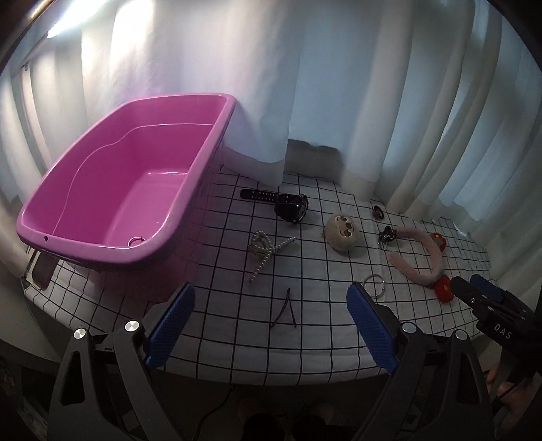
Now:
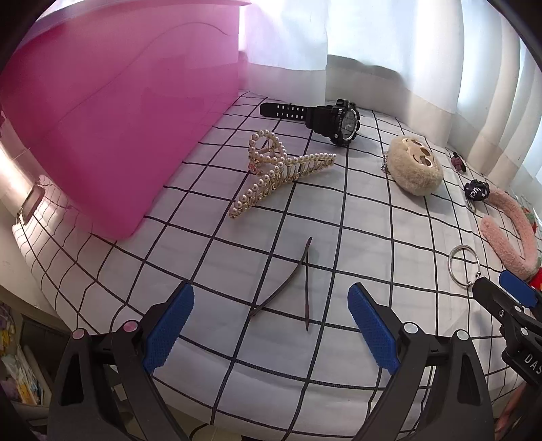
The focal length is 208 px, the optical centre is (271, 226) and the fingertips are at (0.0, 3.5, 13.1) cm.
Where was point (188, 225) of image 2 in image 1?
[223, 289]
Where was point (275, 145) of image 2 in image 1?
[265, 240]
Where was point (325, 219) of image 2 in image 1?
[293, 275]
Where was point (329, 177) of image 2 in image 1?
[292, 249]
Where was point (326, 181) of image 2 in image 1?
[290, 252]
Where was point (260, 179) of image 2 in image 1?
[262, 263]
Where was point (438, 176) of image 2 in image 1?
[355, 241]
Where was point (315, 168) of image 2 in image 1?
[284, 246]
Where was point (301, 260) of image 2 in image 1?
[286, 298]
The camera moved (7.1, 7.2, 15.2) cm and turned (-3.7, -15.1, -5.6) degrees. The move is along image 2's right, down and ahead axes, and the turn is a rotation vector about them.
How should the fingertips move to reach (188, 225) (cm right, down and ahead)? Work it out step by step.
Match in image 1: (223, 289)
Lens distortion: small
Corrected for the turn = (223, 289) rotated by (3.7, 15.1, 5.6) degrees = (274, 271)
Parallax in x = 274 - 188 = 86 px
Pixels from centre = 274 - 271 = 3 px
Depth = (focal length * move right - pixels from centre * move ahead) / parallax = (208 * 7.1 - 3 * 15.2) / 86 = (1476.8 - 45.6) / 86 = 1431.2 / 86 = 16.6 cm
Right of the camera ~ -7.0 cm
Down from the camera ~ -0.1 cm
Offset = (right, down, depth) - fingertips = (-7.0, -0.1, 16.6) - (0.0, 3.5, 13.1) = (-7.0, -3.6, 3.5) cm
Is that point where the fingertips would close? no
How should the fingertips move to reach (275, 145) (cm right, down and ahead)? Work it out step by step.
Match in image 1: (265, 240)
Lens distortion: small
Corrected for the turn = (265, 240) rotated by (3.7, 15.1, 5.6) degrees = (320, 229)
Parallax in y = 229 - 145 = 84 px
Pixels from centre = 229 - 226 = 3 px
Depth = (focal length * move down - pixels from centre * move ahead) / parallax = (208 * 7.2 - 3 * 15.2) / 84 = (1497.6 - 45.6) / 84 = 1452 / 84 = 17.3 cm
Right of the camera ~ 0.4 cm
Down from the camera ~ -7.2 cm
Offset = (right, down, depth) - fingertips = (0.4, -7.2, 17.3) - (0.0, 3.5, 13.1) = (0.4, -10.7, 4.2) cm
Is that point where the fingertips would close? no
